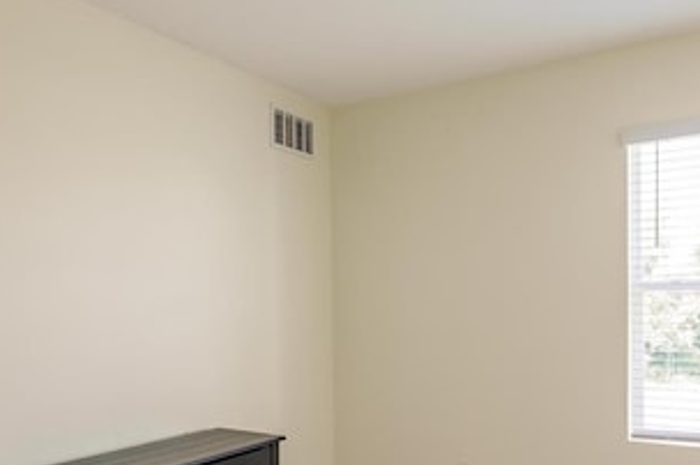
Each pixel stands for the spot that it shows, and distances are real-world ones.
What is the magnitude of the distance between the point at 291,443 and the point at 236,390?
639 mm

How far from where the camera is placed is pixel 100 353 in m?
2.83

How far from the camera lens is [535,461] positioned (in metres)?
3.75

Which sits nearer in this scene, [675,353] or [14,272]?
[14,272]

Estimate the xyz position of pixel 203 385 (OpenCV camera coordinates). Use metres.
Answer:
(-0.74, 0.78, 3.37)

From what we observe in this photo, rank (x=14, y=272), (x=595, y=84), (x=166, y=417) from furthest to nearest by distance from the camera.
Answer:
(x=595, y=84) → (x=166, y=417) → (x=14, y=272)

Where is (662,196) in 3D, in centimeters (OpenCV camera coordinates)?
(153, -15, 365)

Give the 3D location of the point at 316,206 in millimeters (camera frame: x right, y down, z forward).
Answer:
(-226, -149, 4425)

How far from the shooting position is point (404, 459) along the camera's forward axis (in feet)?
13.6

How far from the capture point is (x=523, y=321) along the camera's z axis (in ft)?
12.7

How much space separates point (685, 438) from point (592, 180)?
53.8 inches

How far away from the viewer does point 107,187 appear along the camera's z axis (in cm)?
296

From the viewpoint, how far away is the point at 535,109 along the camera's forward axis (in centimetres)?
395

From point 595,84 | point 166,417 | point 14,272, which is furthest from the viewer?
point 595,84

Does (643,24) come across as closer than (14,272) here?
No

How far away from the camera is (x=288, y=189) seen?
4172mm

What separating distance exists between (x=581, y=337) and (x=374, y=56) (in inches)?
71.0

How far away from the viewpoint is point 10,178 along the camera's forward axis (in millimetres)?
2553

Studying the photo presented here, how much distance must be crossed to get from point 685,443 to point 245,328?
2.28 metres

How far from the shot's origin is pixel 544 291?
383cm

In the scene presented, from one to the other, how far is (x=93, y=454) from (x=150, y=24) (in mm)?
1921

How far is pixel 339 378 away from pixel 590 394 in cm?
152

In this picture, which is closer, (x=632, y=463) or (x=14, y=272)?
(x=14, y=272)
